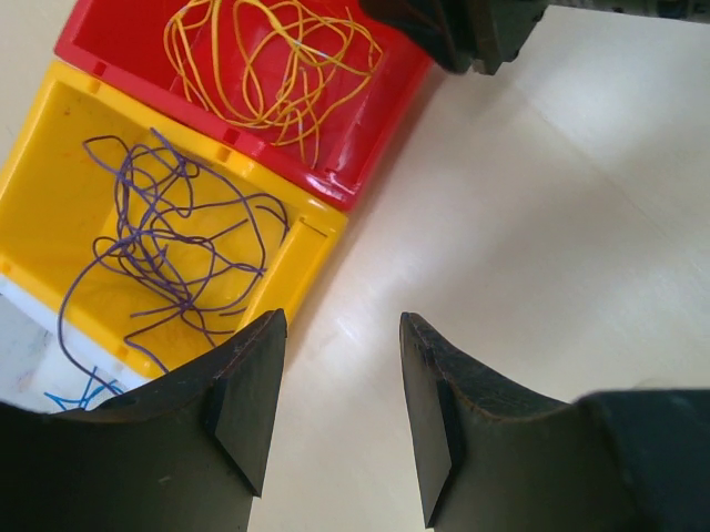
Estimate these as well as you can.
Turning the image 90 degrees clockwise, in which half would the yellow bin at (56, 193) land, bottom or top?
Top.
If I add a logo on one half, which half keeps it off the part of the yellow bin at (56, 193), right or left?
Right.
